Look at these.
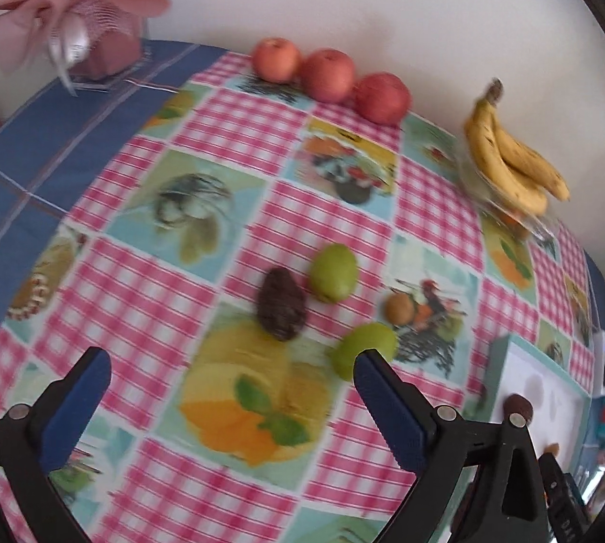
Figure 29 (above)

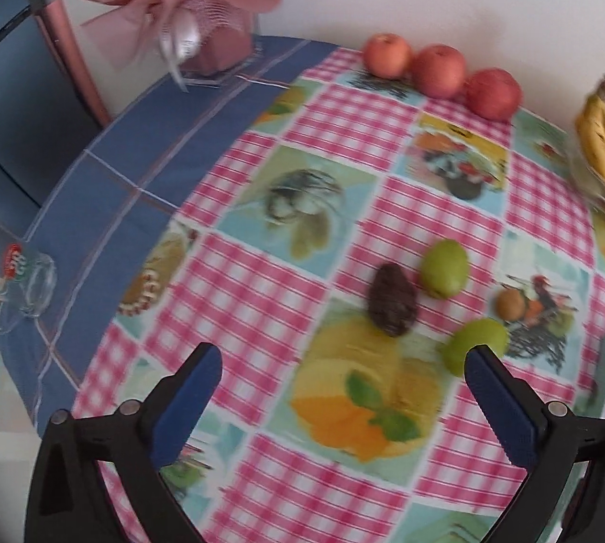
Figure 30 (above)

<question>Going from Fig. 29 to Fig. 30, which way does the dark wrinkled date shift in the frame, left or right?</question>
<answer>right</answer>
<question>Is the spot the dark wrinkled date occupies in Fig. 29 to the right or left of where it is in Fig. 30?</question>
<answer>left</answer>
